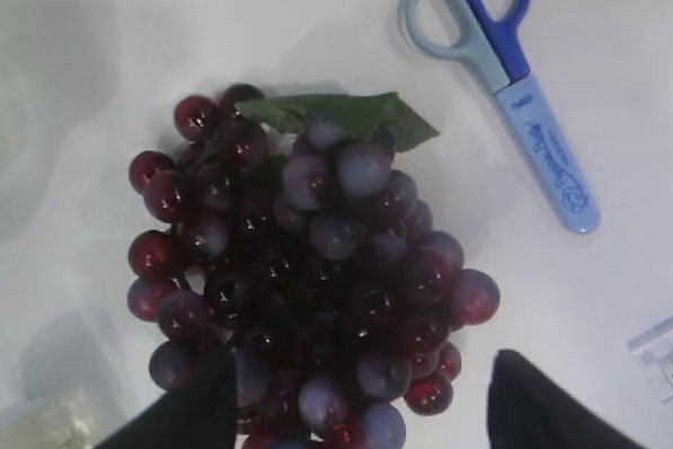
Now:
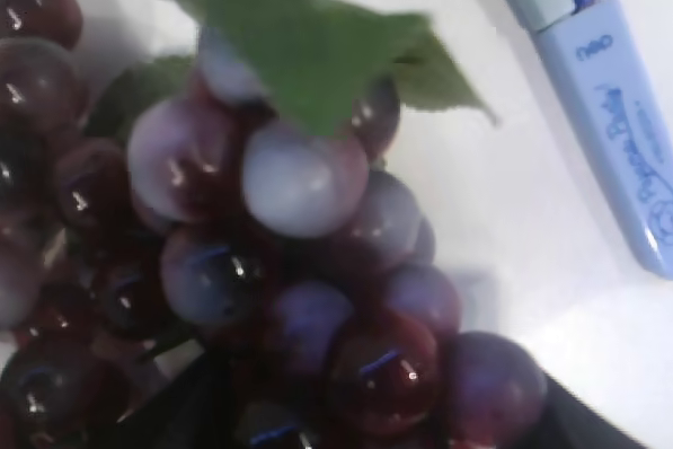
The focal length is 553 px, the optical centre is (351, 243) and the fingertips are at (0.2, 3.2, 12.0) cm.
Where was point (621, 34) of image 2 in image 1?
[538, 94]
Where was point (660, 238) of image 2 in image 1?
[570, 208]
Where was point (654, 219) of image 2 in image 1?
[566, 197]
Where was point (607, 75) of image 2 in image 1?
[530, 116]
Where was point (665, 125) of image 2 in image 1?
[568, 144]
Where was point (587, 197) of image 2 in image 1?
[528, 188]
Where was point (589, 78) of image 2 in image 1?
[520, 119]
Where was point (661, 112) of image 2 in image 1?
[565, 136]
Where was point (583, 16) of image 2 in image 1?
[515, 86]
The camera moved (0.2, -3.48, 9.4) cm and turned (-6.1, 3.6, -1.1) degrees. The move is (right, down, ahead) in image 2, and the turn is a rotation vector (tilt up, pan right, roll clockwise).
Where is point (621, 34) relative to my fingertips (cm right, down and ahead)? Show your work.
Match in image 1: (538, 94)
Lens distortion: small
With the camera's turn undone = (538, 94) rotated by (6.1, -3.6, 1.1) degrees = (509, 36)
Parallax in x = 509 - 621 = -112 px
Pixels from centre = 509 - 351 = 158 px
Depth = (focal length × move right - pixels from centre × move ahead) / parallax = (553 × 0.2 - 158 × 9.4) / (-112) = (110.6 - 1485.2) / (-112) = -1374.6 / (-112) = 12.3 cm
Right of the camera = (x - centre x) × depth / focal length = (621 - 351) × 12.3 / 553 = 6.0 cm
Down from the camera = (y - centre y) × depth / focal length = (34 - 243) × 12.3 / 553 = -4.6 cm
Offset = (right, down, depth) - fingertips = (6.0, -4.6, 12.3) - (0.2, 3.2, 12.0) = (5.8, -7.8, 0.3) cm
If I closed now, would that point be between the fingertips? no
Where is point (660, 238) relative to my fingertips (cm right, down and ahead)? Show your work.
Match in image 1: (570, 208)
Lens distortion: small
With the camera's turn undone = (570, 208) rotated by (6.1, -3.6, 1.1) degrees = (534, 154)
Parallax in x = 534 - 660 = -126 px
Pixels from centre = 534 - 351 = 183 px
Depth = (focal length × move right - pixels from centre × move ahead) / parallax = (553 × 0.2 - 183 × 9.4) / (-126) = (110.6 - 1720.2) / (-126) = -1609.6 / (-126) = 12.8 cm
Right of the camera ≈ 7.0 cm
Down from the camera ≈ -0.1 cm
Offset = (right, down, depth) - fingertips = (7.0, -0.1, 12.8) - (0.2, 3.2, 12.0) = (6.8, -3.3, 0.8) cm
If I closed now, would that point be between the fingertips? no
